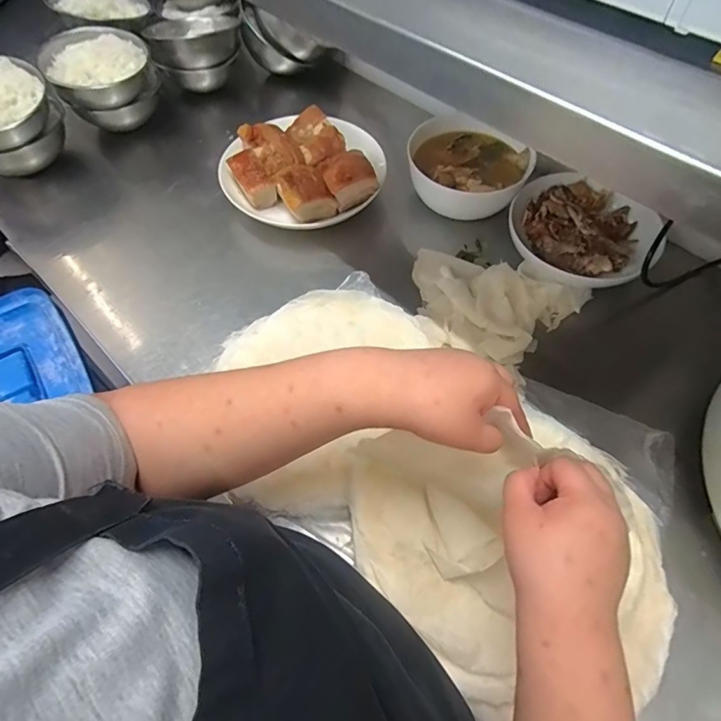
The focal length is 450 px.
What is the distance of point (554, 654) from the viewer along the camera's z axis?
262 mm

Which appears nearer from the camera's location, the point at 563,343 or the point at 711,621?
the point at 711,621

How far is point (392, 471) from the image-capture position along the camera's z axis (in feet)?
1.47

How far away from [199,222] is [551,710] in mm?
721

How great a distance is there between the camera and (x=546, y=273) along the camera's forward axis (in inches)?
23.35

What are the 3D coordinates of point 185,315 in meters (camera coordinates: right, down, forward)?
(-0.244, -0.064, 0.625)

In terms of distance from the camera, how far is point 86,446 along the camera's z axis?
280 millimetres

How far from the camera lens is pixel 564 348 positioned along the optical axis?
27.04 inches

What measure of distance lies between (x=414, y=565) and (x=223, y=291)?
445mm

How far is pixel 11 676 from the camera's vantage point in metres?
0.14

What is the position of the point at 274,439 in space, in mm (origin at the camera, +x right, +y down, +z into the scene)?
(-63, 57, 325)

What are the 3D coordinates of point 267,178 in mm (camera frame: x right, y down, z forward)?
(-136, -265, 653)

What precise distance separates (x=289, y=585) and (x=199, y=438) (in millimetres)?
140

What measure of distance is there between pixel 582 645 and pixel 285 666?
0.586ft

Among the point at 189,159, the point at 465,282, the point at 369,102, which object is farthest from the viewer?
the point at 369,102

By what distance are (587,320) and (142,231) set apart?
2.315ft

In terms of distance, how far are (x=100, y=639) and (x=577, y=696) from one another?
0.812 feet

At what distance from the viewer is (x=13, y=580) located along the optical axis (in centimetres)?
15.9

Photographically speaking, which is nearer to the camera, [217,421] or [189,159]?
[217,421]

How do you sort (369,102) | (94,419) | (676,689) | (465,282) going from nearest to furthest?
(94,419), (676,689), (465,282), (369,102)

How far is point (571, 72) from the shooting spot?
0.32m

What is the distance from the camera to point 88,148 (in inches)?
31.35
